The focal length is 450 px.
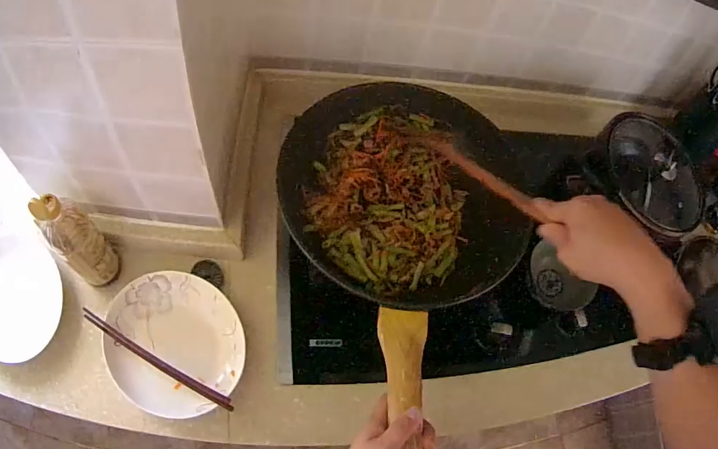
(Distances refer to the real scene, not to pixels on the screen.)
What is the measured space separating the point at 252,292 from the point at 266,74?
14.18 inches

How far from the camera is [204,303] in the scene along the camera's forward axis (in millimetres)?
560

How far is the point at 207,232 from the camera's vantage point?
0.570 metres

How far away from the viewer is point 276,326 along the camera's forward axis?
23.01 inches

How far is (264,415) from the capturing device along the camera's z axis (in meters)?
0.525

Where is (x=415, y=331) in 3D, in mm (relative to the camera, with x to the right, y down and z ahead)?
(56, 111, 447)

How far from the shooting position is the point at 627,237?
0.301 m

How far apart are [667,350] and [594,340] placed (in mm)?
397

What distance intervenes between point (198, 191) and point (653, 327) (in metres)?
0.468

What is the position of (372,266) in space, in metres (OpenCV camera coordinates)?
(0.016, 0.051, 0.531)

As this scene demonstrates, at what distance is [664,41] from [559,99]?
26.4cm

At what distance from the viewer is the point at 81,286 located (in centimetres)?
54.9

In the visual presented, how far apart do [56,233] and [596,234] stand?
546 mm

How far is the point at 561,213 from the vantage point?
345 mm

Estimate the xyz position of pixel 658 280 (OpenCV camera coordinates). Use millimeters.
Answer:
(222, 54, 281)

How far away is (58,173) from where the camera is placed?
18.42 inches

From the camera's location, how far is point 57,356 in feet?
1.624
